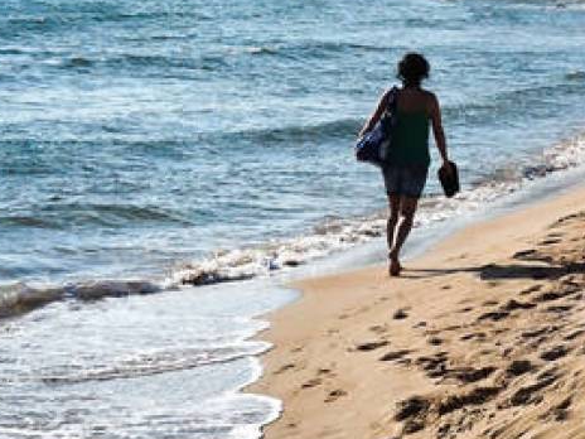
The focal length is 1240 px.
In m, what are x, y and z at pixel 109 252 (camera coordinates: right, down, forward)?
(-1.87, 0.33, 13.30)

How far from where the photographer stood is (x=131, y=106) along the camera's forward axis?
2569 centimetres

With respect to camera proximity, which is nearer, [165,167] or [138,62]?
[165,167]

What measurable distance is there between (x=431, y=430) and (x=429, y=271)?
4554 mm

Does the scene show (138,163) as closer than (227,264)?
No

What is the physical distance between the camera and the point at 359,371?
28.3 ft

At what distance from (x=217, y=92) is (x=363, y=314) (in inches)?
745

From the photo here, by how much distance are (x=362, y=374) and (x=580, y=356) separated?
1716 millimetres

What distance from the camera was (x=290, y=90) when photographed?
96.7ft

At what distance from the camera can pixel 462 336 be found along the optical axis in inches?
349

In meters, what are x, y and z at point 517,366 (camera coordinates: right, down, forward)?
(1.38, 0.91, 7.61)

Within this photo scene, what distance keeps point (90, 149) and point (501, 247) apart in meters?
9.36

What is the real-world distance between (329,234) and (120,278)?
2773mm

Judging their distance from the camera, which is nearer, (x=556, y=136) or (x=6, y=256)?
(x=6, y=256)

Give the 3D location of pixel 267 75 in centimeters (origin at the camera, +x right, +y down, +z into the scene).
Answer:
(-65, -383, 3315)

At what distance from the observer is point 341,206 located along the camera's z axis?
15619 millimetres

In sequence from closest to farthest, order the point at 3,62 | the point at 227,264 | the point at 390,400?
the point at 390,400, the point at 227,264, the point at 3,62

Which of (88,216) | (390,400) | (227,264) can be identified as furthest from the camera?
(88,216)

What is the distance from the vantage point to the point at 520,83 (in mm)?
29999

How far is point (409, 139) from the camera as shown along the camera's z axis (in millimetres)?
10976

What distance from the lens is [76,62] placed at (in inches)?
1396

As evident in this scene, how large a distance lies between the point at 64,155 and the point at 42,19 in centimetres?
3440

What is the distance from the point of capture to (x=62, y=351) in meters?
9.73
